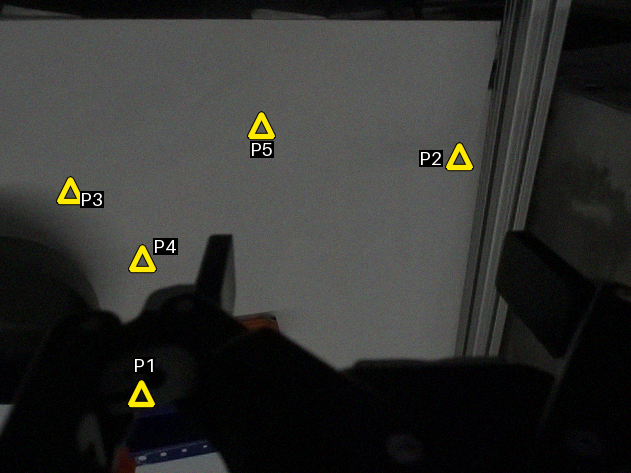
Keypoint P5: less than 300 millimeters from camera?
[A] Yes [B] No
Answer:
[B]
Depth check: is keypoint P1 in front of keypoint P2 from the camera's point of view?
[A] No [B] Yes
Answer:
[B]
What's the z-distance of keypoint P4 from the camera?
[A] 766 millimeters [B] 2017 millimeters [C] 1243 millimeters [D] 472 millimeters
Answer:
[D]
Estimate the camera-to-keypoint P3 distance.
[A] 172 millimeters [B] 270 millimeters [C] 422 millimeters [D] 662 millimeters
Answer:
[C]
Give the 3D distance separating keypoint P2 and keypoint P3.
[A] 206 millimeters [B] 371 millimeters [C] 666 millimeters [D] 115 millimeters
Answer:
[B]
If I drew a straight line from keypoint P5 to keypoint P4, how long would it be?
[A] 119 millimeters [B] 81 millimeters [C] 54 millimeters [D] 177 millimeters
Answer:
[D]
